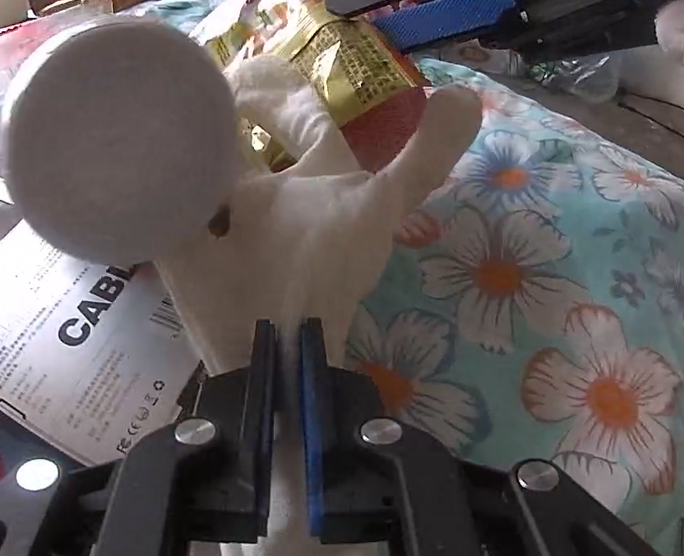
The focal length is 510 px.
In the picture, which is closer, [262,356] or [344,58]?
[262,356]

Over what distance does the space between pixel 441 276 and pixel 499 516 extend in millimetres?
131

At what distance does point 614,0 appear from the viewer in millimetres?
148

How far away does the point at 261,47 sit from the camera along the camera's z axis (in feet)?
0.587

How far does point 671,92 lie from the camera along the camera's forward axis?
1344 millimetres

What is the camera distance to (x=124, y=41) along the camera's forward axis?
0.291 ft

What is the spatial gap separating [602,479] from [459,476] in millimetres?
103

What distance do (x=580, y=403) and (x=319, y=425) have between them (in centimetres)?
11.6

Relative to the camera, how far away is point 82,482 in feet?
0.226

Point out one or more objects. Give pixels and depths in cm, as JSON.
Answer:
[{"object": "flowered quilt", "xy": [534, 265], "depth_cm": 19.4}, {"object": "yellow snack wrapper", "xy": [329, 59], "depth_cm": 16.3}, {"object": "printed card sheet", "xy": [57, 314], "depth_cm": 13.0}, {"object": "white glove", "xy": [312, 215], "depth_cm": 13.5}, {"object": "big white bottle", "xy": [115, 137], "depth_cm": 9.6}]

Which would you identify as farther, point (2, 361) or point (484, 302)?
point (484, 302)

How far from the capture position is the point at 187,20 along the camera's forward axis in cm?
32.4

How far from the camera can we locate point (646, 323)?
17.5 centimetres

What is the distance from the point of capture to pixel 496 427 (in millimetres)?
155

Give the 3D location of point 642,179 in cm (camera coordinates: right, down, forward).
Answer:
(16.3, -4.7, 23.4)

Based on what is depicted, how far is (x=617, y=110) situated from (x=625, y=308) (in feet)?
4.635

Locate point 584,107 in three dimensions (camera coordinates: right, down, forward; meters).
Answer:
(0.711, -0.462, 1.273)

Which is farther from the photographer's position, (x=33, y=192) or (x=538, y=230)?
(x=538, y=230)
